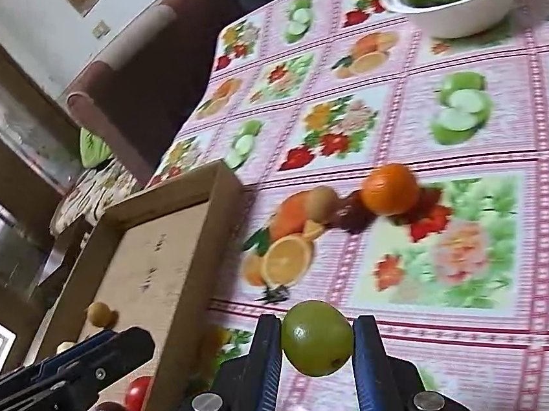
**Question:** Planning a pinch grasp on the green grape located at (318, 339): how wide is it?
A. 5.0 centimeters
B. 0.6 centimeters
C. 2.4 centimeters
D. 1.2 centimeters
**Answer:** C

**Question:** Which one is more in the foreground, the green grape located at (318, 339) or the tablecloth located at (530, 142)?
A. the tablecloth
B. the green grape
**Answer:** B

